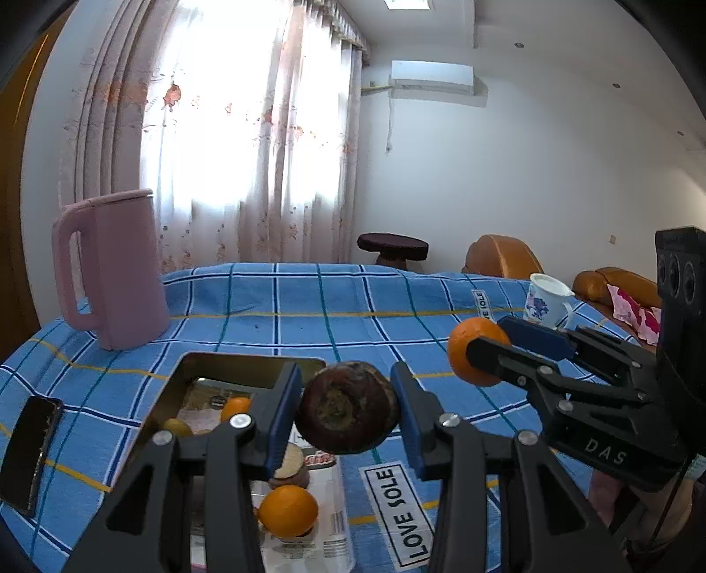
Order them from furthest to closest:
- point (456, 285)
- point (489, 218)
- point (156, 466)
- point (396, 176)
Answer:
point (396, 176), point (489, 218), point (456, 285), point (156, 466)

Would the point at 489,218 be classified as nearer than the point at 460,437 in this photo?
No

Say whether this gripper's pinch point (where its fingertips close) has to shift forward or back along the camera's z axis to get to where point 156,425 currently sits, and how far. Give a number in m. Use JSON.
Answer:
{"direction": "forward", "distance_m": 0.032}

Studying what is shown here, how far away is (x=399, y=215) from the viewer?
2.496m

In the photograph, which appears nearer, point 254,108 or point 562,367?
point 562,367

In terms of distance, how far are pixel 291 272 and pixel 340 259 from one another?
2.075 metres

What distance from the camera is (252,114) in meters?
1.089

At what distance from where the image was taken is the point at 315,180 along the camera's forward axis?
191.4cm

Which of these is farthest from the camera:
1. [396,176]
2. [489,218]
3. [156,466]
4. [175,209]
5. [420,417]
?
[396,176]

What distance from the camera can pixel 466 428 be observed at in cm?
7.1

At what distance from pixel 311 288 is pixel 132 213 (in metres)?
0.306

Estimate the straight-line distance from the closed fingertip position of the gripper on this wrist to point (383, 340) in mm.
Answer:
254

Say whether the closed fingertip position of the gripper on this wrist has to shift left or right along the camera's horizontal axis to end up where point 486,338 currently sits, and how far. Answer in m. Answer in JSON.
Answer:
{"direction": "right", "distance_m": 0.077}

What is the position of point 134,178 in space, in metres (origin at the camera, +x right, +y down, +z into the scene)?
(-0.732, -0.428, 0.653)

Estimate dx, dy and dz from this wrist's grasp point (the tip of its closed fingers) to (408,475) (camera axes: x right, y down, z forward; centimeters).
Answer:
(5.2, 10.6, 5.0)

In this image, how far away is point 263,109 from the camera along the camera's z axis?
3.581ft

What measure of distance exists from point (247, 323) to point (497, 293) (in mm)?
484

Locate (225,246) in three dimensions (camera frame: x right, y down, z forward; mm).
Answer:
(-581, -266, 1204)

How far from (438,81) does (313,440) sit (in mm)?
2795

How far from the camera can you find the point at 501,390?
28.0 centimetres

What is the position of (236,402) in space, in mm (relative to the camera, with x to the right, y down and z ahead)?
(-91, 85, 203)

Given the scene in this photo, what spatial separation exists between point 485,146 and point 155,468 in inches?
109.38

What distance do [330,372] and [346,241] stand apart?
8.138 ft

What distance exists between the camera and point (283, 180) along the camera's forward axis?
1.461m

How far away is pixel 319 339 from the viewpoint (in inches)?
14.54

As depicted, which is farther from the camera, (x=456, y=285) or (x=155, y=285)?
(x=456, y=285)

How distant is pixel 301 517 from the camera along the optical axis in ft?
0.404
